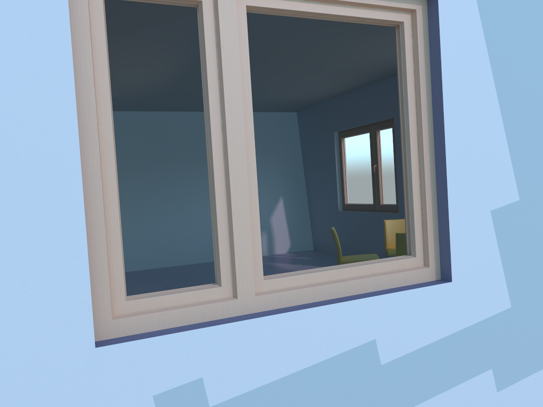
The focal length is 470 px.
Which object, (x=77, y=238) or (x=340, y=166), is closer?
(x=77, y=238)

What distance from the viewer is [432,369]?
2.03m

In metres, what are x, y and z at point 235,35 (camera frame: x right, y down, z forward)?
(-0.13, -0.61, 1.72)

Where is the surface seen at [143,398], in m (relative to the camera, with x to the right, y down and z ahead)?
(-0.42, 0.64, 1.53)

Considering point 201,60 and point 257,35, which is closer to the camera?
point 201,60

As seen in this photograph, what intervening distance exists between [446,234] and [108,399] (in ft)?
4.91

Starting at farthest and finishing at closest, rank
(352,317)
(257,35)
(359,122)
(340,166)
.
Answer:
(340,166) > (359,122) > (257,35) > (352,317)

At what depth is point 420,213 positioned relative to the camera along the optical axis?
6.91 ft

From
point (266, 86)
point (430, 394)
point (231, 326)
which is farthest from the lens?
point (266, 86)

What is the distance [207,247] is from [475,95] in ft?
19.9

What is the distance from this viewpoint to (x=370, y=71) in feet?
18.9

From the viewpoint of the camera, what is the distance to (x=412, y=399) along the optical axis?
198 centimetres

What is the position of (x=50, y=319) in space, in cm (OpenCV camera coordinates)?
(-67, 35, 142)

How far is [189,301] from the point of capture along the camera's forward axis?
1684 mm

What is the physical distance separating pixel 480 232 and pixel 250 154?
113 centimetres

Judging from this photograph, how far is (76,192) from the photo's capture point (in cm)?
144

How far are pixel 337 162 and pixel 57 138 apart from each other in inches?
250

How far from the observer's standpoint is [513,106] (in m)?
2.21

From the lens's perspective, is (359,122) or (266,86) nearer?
(266,86)

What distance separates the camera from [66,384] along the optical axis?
1.44m

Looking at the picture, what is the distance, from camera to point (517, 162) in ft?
7.30

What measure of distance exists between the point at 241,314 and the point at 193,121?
253 inches

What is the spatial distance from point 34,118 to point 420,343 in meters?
1.69
